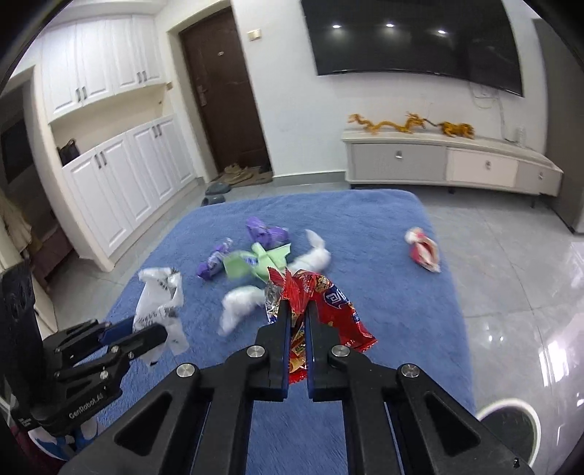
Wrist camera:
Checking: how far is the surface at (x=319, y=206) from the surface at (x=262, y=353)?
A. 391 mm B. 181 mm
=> A
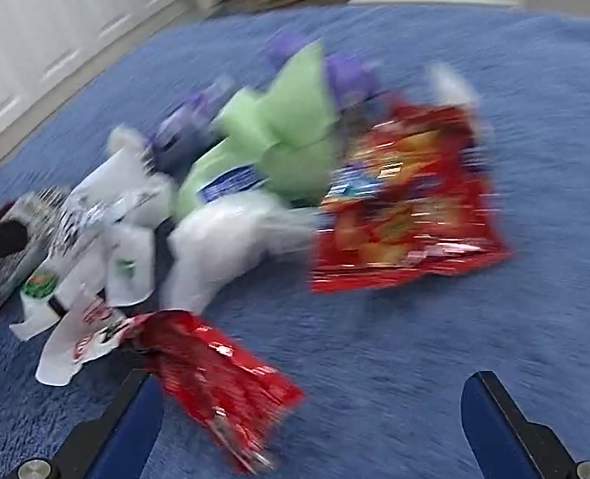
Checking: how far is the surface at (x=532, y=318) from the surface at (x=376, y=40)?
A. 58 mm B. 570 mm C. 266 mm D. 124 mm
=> C
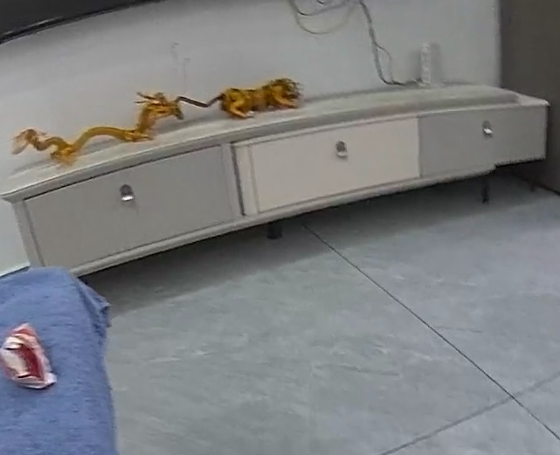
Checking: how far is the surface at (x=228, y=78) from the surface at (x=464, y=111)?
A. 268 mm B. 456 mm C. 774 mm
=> C
